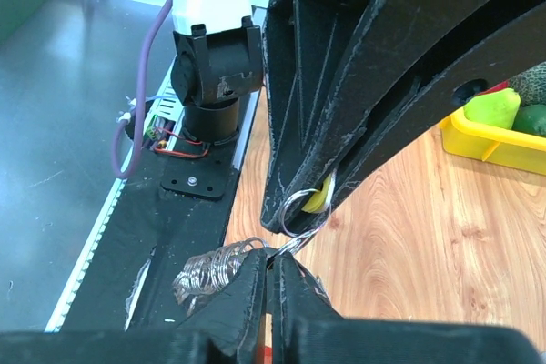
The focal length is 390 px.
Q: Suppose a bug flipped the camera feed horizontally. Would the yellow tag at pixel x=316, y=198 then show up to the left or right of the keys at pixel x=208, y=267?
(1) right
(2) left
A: (2) left
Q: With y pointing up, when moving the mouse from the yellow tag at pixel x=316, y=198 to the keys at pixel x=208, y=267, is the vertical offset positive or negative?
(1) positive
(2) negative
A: (2) negative
